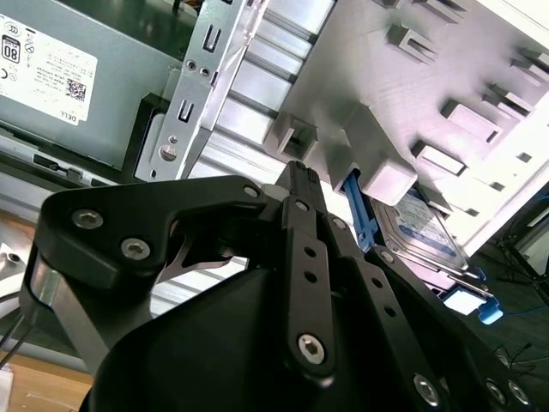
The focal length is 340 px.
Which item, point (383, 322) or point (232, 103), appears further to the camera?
point (232, 103)

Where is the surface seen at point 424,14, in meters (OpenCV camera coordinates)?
(0.129, -0.163, 0.288)

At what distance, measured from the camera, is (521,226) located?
129.1cm

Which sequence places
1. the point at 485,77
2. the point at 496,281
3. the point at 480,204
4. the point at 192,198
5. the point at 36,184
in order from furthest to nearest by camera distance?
the point at 496,281 → the point at 480,204 → the point at 485,77 → the point at 36,184 → the point at 192,198

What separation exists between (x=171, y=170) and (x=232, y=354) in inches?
5.69

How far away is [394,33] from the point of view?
29.6 centimetres

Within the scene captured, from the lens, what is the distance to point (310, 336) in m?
0.068

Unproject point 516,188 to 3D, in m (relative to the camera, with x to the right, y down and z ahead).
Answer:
(0.277, -0.018, 0.382)

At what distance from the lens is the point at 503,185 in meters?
0.381

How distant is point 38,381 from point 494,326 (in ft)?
6.192

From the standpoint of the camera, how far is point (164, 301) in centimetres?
49.4

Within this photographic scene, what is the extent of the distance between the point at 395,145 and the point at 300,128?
102 millimetres

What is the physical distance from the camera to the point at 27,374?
2.645 feet

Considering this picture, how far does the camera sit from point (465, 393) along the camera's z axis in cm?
8.0

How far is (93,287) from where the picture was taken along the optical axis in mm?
71

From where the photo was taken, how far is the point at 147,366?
56mm

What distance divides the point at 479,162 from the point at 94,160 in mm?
363

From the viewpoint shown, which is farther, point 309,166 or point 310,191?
point 309,166

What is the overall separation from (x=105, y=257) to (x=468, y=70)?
0.352 metres

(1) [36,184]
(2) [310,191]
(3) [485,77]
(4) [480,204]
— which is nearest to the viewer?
(2) [310,191]

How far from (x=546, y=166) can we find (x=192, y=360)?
442 millimetres

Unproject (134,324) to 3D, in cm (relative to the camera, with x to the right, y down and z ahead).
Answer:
(-2.9, 2.5, 7.1)

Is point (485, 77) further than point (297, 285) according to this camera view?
Yes
